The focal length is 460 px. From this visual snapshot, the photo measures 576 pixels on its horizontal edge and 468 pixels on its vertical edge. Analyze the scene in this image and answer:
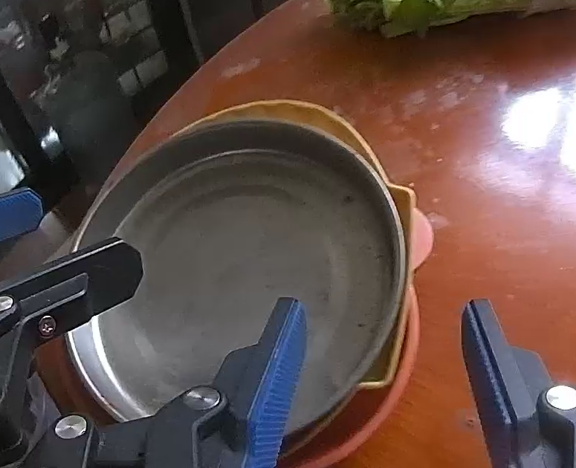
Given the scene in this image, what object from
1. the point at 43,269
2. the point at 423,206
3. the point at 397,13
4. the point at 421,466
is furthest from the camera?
the point at 397,13

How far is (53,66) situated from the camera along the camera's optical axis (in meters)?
1.21

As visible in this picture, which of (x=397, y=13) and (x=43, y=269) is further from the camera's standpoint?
(x=397, y=13)

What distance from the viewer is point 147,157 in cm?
20.4

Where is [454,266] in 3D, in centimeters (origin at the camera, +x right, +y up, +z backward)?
(7.6, -1.6, -20.2)

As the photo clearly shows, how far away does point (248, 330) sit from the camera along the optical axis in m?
0.17

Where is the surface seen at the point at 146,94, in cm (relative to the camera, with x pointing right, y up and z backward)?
(-57.2, 52.2, -168.6)

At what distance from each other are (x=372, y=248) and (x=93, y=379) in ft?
0.39

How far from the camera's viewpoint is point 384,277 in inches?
6.26

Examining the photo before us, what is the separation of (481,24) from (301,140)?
0.24 metres

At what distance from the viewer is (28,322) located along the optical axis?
0.10 m

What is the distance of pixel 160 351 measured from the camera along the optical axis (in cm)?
17.4

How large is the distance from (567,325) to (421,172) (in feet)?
0.37

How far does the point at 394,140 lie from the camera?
26.1 cm

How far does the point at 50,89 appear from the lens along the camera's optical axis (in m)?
1.23

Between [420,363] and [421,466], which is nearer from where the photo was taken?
[421,466]

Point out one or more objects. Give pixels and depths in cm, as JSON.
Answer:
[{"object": "yellow dish", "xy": [407, 212], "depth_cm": 16.3}, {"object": "orange plate", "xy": [389, 390], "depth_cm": 14.5}]

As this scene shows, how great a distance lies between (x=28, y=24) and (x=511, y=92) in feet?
5.08
